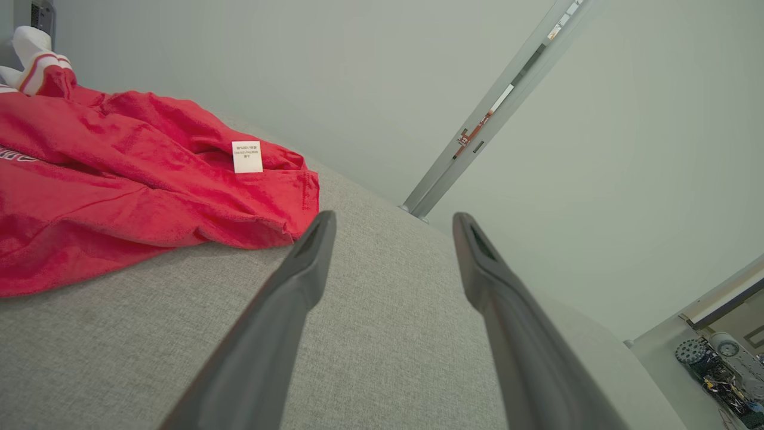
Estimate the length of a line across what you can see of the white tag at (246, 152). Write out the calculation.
True size ≈ 3.1 cm
Opposite edges: (246, 140), (247, 172)
Apparent size = √((247 - 246)² + (172 - 140)²) = 32 px
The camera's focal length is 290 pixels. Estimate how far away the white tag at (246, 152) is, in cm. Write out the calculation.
Depth = focal length · true size / apparent size = 290 · 3.1 / 32 = 28.1 cm
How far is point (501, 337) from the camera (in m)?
0.07
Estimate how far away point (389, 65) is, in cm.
63.8
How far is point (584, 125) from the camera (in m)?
0.67
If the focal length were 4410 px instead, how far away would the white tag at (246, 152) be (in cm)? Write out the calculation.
Depth = focal length · true size / apparent size = 4410 · 3.1 / 32 = 427.2 cm
